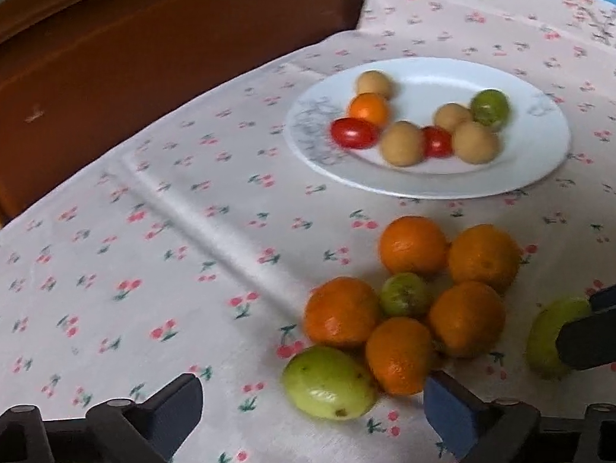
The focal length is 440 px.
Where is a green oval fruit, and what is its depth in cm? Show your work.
Position in the image: (326, 383)
Edges: (292, 358), (364, 413)
Span in pixels = sqrt((364 - 292)^2 + (413 - 358)^2) = 91 px
True span: about 3.5 cm
Depth = focal length * true span / span in pixels = 440 * 3.5 / 91 = 16.9 cm
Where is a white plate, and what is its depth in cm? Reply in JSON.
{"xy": [537, 136], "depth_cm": 26.9}
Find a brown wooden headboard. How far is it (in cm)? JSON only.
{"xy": [85, 56], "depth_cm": 29.0}
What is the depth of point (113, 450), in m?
0.074
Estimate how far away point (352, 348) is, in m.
0.177
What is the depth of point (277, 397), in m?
0.183
